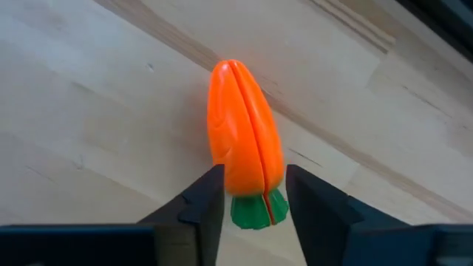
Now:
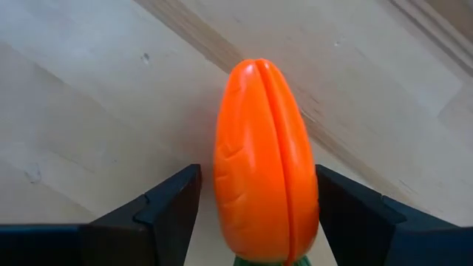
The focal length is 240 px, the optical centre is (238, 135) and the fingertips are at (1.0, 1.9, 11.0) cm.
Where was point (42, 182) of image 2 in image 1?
[85, 167]
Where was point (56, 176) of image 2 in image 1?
[95, 162]
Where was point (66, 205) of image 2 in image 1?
[104, 182]
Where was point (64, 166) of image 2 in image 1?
[100, 153]
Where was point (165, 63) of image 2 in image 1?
[164, 69]
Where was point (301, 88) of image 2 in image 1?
[264, 76]
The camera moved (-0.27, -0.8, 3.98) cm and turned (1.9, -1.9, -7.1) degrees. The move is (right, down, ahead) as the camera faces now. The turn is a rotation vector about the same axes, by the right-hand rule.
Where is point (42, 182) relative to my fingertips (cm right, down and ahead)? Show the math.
Match in image 1: (85, 167)
Lens distortion: small
Corrected for the turn = (85, 167) rotated by (-1.9, 1.9, 7.1) degrees = (92, 156)
Shift in x = 92 - 42 = 50 px
Pixels from centre = 92 - 238 = -146 px
Depth = (focal length * move right - pixels from centre * move ahead) / shift = (240 * (-0.27) - (-146) * 3.98) / 50 = (-64.8 - (-581.08)) / 50 = 516.28 / 50 = 10.3 cm
Right of the camera = (x - centre x) * depth / focal length = (42 - 238) * 10.3 / 240 = -8.4 cm
Down from the camera = (y - centre y) * depth / focal length = (182 - 135) * 10.3 / 240 = 2.0 cm
Offset = (right, down, depth) - fingertips = (-8.4, 2.0, 10.3) - (1.0, 1.9, 11.0) = (-9.4, 0.1, -0.7) cm
Between the fingers? no
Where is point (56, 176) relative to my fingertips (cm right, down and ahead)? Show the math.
Match in image 1: (95, 162)
Lens distortion: small
Corrected for the turn = (95, 162) rotated by (-1.9, 1.9, 7.1) degrees = (102, 152)
Shift in x = 102 - 56 = 46 px
Pixels from centre = 102 - 238 = -136 px
Depth = (focal length * move right - pixels from centre * move ahead) / shift = (240 * (-0.27) - (-136) * 3.98) / 46 = (-64.8 - (-541.28)) / 46 = 476.48 / 46 = 10.4 cm
Right of the camera = (x - centre x) * depth / focal length = (56 - 238) * 10.4 / 240 = -7.9 cm
Down from the camera = (y - centre y) * depth / focal length = (176 - 135) * 10.4 / 240 = 1.8 cm
Offset = (right, down, depth) - fingertips = (-7.9, 1.8, 10.4) - (1.0, 1.9, 11.0) = (-8.9, -0.1, -0.6) cm
Between the fingers? no
